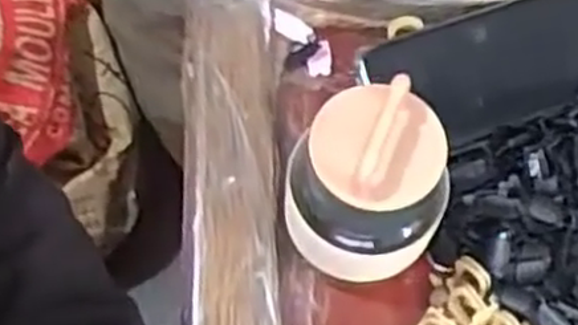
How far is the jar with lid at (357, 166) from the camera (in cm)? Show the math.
Edges: (367, 84), (367, 283)
Actual span: about 9.4 cm
Span in the image = 283 - 84 = 199 px
Focal length: about 870 px
Distance from the camera = focal length * actual span / span in the image = 870 * 9.4 / 199 = 41.1 cm
